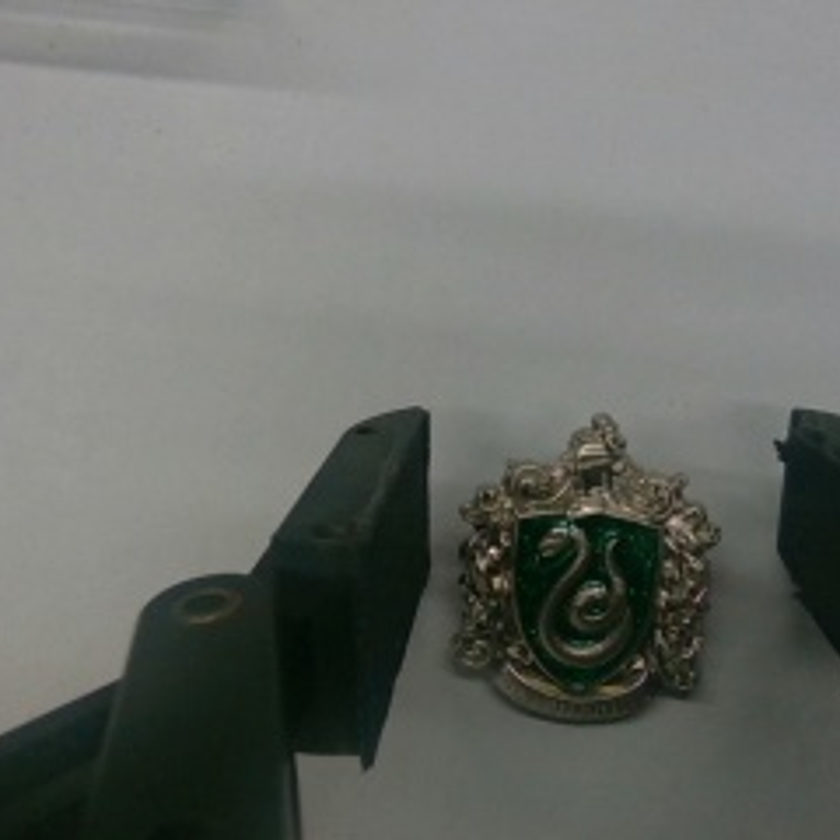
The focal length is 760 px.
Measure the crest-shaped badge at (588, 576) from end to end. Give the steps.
Real span: about 3.8 cm
Edge pixels: (580, 720), (597, 419)
Span in pixels = sqrt((597 - 580)^2 + (720 - 419)^2) = 301 px
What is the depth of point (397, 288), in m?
0.124
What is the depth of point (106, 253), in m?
0.126
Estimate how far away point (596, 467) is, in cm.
8.8
